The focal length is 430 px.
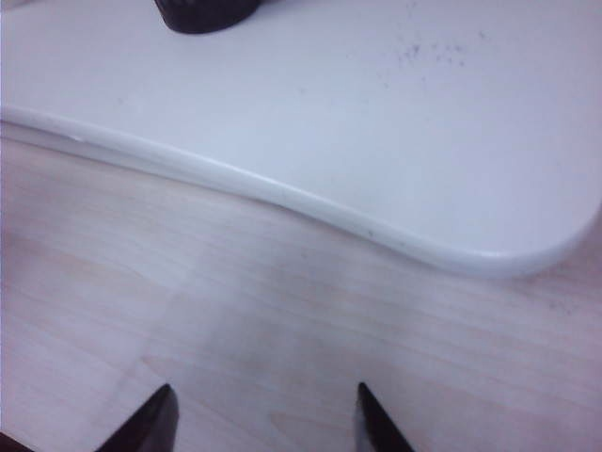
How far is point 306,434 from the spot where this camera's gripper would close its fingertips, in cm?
10.1

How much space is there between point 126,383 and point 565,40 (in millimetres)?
289

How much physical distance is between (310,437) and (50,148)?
25.8cm

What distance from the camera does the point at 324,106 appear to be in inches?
9.09

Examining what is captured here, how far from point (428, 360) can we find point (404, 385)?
16 mm

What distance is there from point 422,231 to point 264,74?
5.56 inches

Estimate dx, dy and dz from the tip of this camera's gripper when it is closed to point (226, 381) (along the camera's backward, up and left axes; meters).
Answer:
(-0.104, -0.036, 0.028)

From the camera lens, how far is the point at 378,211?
18.6 centimetres

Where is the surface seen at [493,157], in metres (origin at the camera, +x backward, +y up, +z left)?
(-0.195, 0.030, -0.085)

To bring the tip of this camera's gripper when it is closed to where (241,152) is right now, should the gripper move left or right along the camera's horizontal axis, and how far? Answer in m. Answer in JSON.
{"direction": "left", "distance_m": 0.025}

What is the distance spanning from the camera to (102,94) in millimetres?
268

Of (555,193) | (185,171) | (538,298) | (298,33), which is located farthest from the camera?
(298,33)

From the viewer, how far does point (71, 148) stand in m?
0.284

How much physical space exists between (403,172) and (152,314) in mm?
148

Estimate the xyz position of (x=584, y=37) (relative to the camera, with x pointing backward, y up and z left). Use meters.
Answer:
(-0.234, 0.103, -0.153)

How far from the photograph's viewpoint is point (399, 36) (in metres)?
0.258

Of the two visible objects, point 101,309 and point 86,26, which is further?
point 86,26

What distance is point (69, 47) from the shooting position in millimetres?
310

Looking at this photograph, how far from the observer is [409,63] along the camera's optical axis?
242mm

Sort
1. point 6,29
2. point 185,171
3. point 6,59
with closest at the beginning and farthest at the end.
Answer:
point 185,171 → point 6,59 → point 6,29

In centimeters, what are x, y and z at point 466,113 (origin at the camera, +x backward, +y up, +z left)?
(-21.3, 5.5, -7.9)

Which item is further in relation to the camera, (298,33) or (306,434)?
(298,33)

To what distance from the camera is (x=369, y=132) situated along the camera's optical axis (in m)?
0.215

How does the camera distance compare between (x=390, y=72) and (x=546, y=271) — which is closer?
(x=546, y=271)

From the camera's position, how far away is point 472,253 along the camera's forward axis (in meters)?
0.169

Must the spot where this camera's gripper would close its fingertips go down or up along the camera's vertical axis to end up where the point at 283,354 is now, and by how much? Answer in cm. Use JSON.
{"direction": "down", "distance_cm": 2.5}

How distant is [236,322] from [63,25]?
27.9 centimetres
